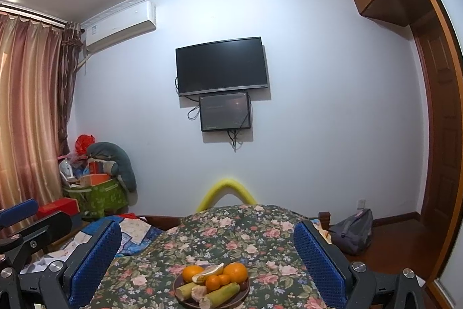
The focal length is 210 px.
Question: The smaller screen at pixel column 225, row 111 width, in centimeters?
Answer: 38.9 centimeters

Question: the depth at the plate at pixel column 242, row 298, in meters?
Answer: 0.402 meters

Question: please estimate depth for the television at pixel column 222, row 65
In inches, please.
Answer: 59.6 inches

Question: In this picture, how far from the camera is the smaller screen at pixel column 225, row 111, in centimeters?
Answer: 156.7 centimeters

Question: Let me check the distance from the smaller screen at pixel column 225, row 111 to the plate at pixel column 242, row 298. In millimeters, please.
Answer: 1373 millimeters

